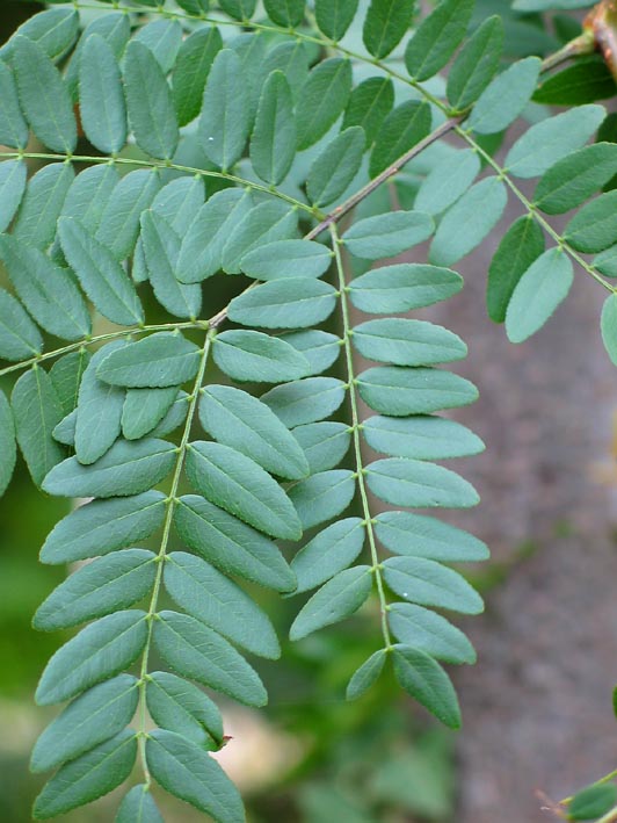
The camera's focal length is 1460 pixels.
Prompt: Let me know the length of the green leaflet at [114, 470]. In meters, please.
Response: 0.026 m

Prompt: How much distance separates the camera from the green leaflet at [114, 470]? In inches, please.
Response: 11.1 in

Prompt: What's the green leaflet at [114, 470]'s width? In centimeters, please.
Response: 0.9 cm

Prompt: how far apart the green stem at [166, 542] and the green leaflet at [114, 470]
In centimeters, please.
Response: 1.8 cm

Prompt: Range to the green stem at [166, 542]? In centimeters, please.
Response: 27.6 cm

